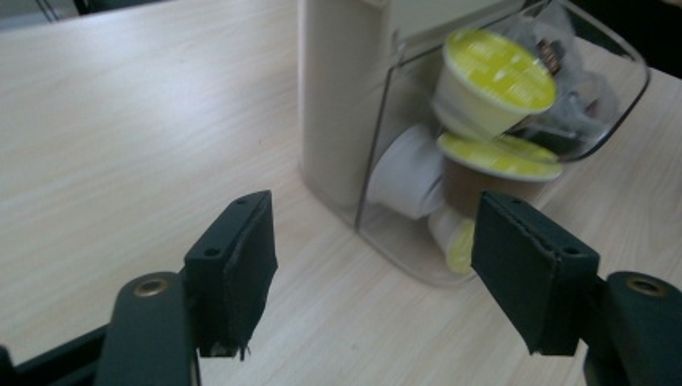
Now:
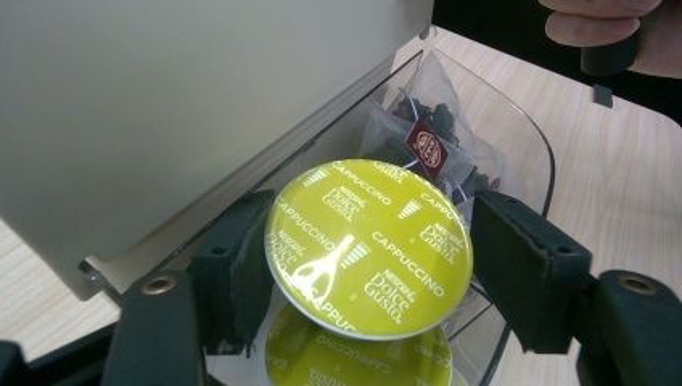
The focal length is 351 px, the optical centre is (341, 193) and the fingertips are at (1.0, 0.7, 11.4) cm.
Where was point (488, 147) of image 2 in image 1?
[591, 73]
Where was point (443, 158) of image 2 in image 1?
[558, 68]
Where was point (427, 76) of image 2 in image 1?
[550, 19]
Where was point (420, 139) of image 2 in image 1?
[543, 51]
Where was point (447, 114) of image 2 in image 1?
[560, 48]
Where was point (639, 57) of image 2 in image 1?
out of view
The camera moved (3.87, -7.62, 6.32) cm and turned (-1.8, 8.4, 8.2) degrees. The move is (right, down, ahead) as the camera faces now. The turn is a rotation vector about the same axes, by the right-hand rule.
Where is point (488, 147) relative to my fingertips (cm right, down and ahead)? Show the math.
Same point in image 1: (591, 73)
Lens distortion: small
Corrected for the turn = (591, 73) rotated by (1.8, -8.4, -8.2) degrees = (505, 42)
Parallax in y = 42 - 147 = -105 px
Pixels from centre = 42 - 193 = -151 px
Depth = (focal length * move down - pixels from centre * move ahead) / parallax = (351 * (-7.62) - (-151) * 6.32) / (-105) = (-2674.62 - (-954.32)) / (-105) = -1720.3 / (-105) = 16.4 cm
Right of the camera = (x - centre x) * depth / focal length = (488 - 341) * 16.4 / 351 = 6.9 cm
Down from the camera = (y - centre y) * depth / focal length = (147 - 193) * 16.4 / 351 = -2.1 cm
Offset = (right, down, depth) - fingertips = (6.9, -2.1, 16.4) - (1.0, 0.7, 11.4) = (5.9, -2.8, 5.0) cm
If I closed now, would that point be between the fingertips? no
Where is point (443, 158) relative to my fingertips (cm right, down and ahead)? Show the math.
Same point in image 1: (558, 68)
Lens distortion: small
Corrected for the turn = (558, 68) rotated by (1.8, -8.4, -8.2) degrees = (476, 40)
Parallax in y = 40 - 158 = -118 px
Pixels from centre = 40 - 193 = -153 px
Depth = (focal length * move down - pixels from centre * move ahead) / parallax = (351 * (-7.62) - (-153) * 6.32) / (-118) = (-2674.62 - (-966.96)) / (-118) = -1707.66 / (-118) = 14.5 cm
Right of the camera = (x - centre x) * depth / focal length = (443 - 341) * 14.5 / 351 = 4.2 cm
Down from the camera = (y - centre y) * depth / focal length = (158 - 193) * 14.5 / 351 = -1.4 cm
Offset = (right, down, depth) - fingertips = (4.2, -1.4, 14.5) - (1.0, 0.7, 11.4) = (3.2, -2.1, 3.1) cm
If I closed now, would that point be between the fingertips? no
